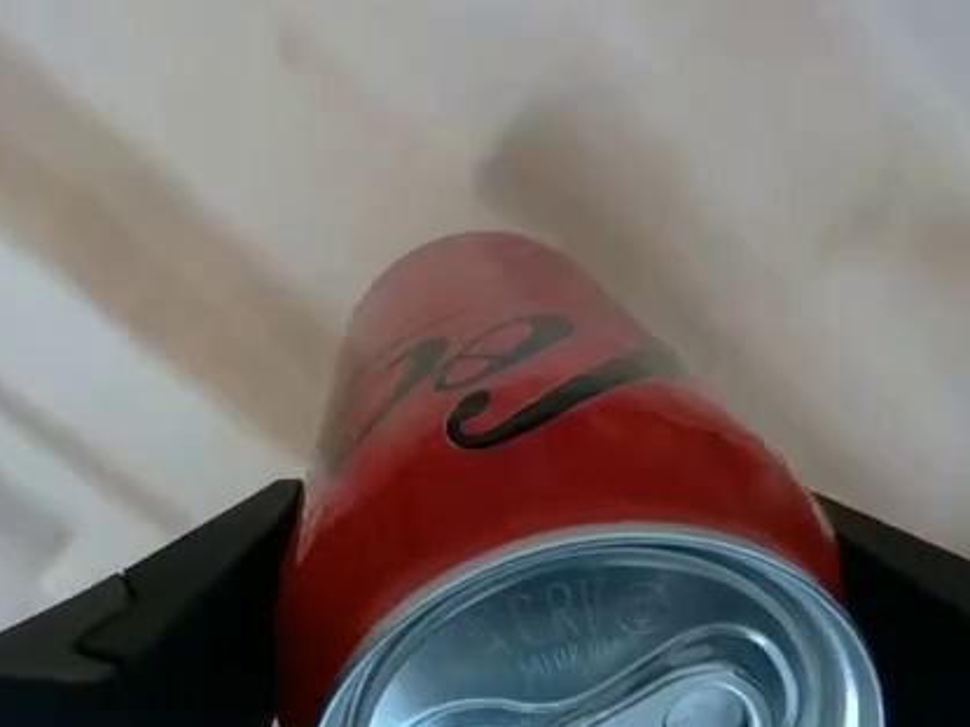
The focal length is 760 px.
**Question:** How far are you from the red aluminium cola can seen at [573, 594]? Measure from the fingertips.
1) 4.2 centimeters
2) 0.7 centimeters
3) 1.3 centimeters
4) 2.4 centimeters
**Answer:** 1)

